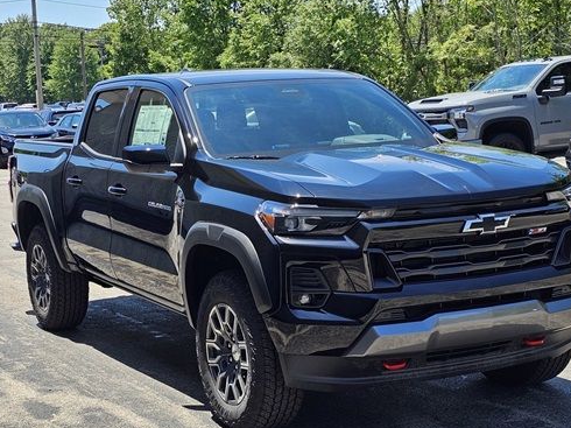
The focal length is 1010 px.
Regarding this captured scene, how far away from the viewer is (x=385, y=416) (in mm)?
5440

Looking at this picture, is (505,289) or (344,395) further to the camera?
(344,395)

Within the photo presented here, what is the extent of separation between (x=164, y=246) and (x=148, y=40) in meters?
75.0

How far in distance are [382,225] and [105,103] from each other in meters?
3.20

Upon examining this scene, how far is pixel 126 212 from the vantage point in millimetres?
6302

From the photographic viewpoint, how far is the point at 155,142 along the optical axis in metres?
6.25

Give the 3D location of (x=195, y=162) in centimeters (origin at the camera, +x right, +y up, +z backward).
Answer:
(-50, 28, -558)

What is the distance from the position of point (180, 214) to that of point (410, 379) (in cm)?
168

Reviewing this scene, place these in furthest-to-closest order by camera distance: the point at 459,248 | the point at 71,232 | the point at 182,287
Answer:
1. the point at 71,232
2. the point at 182,287
3. the point at 459,248

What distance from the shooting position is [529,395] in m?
5.70

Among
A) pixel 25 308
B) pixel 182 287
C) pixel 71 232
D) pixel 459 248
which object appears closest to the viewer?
pixel 459 248

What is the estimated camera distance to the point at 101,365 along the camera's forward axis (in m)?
6.79

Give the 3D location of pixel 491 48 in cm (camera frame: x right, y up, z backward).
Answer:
(658, 530, -3252)

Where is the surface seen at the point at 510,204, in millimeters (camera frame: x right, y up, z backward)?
(1073, 44, -4824)

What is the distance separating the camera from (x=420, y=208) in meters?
4.61

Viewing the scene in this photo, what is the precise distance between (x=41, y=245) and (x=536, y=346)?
167 inches

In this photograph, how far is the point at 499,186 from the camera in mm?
4814

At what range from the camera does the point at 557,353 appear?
16.5 ft

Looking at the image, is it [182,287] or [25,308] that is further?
[25,308]

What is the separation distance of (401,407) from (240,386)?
1.03m

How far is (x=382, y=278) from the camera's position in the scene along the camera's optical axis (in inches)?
180

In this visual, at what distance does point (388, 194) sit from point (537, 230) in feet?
2.70

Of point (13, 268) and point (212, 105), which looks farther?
point (13, 268)
